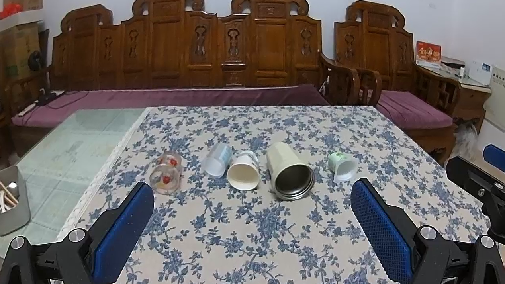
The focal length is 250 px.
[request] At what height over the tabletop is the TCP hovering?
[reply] Around 0.288 m
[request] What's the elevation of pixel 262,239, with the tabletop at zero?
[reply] Around 0.000 m
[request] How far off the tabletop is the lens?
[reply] Around 0.372 m
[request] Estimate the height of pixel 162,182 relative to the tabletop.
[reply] Around 0.030 m
